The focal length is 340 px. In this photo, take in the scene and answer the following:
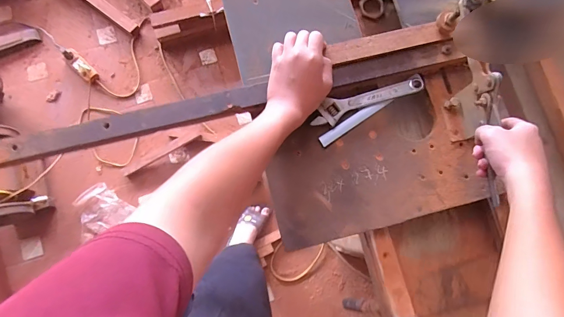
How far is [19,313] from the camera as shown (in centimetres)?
15.5

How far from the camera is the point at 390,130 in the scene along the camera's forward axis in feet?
1.746

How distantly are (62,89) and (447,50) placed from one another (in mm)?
1447

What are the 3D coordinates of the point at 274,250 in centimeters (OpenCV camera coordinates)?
(-3.0, 34.7, 128.2)

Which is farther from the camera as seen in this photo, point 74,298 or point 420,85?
point 420,85

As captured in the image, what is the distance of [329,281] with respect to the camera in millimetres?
1289

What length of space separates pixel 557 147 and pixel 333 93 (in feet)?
1.370

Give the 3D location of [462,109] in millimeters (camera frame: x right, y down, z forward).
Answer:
(279, -75, 524)

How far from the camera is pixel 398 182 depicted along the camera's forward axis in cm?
51.0

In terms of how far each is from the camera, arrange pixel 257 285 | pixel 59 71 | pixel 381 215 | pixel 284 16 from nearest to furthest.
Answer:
pixel 381 215, pixel 284 16, pixel 257 285, pixel 59 71

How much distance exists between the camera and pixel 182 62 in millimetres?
1470

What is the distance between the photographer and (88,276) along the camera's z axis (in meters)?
0.182

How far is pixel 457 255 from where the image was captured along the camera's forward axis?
0.544 metres

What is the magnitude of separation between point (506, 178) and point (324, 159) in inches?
9.02

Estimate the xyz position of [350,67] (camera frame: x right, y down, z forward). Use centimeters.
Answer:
(10.5, -13.9, 52.2)

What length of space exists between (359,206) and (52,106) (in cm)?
138.9

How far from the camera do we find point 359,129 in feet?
1.723

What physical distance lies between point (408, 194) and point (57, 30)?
1.631m

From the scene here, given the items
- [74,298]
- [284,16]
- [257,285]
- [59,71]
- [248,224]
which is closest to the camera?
[74,298]

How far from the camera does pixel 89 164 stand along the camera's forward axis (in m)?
1.320

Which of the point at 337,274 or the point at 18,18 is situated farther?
the point at 18,18

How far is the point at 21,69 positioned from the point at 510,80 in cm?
172.1

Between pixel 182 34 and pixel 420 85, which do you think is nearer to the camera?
pixel 420 85
